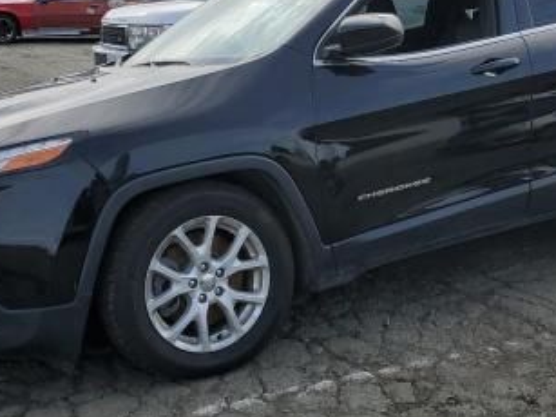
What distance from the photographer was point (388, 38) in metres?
3.78

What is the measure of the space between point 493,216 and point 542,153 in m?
0.41

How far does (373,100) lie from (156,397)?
4.91 ft

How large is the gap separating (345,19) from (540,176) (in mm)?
1278

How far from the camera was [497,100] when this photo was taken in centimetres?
417

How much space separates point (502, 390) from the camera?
3.52 m

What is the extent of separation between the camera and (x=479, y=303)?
4.40 meters

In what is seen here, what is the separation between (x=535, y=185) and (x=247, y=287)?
5.14ft

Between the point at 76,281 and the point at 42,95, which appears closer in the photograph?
the point at 76,281

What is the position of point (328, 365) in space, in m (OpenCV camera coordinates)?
(0.21, 0.65, 3.80)

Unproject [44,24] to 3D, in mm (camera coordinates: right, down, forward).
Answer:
(-4911, -3868, 19228)

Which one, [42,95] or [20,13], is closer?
[42,95]

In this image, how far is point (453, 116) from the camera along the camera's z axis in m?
4.04

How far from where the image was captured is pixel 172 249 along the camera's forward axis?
11.8ft

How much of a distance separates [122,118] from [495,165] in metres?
1.76

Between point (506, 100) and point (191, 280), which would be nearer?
point (191, 280)

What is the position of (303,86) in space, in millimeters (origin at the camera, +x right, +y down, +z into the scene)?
(104, -501, 3739)

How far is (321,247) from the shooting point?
3.80m

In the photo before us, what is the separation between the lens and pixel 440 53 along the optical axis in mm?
4102

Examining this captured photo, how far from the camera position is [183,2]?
11.1m

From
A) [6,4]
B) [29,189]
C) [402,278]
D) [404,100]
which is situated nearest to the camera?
[29,189]

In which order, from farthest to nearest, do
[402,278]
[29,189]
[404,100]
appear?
[402,278]
[404,100]
[29,189]

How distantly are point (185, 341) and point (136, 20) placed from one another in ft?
23.1
